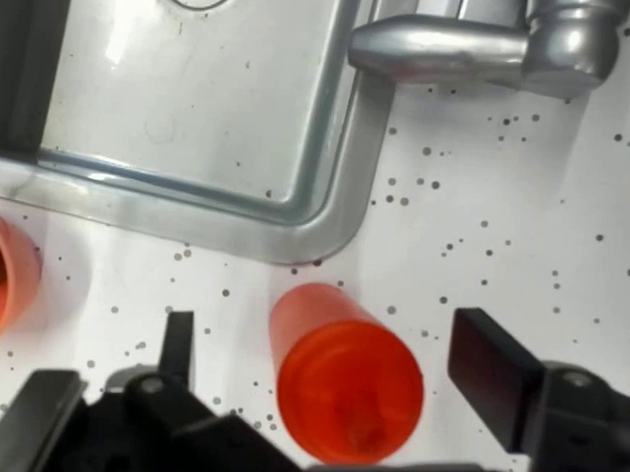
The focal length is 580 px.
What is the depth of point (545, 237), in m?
0.211
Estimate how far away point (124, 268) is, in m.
0.224
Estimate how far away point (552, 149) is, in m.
0.208
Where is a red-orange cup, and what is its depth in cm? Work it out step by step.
Pixel: (347, 372)
Edge pixels: (277, 381), (417, 364)
Size in the image = √((417 - 277)² + (381 - 364)²) = 141 px
Physical size ≈ 3.1 cm
Depth = focal length × physical size / size in the image = 580 × 3.1 / 141 = 12.8 cm
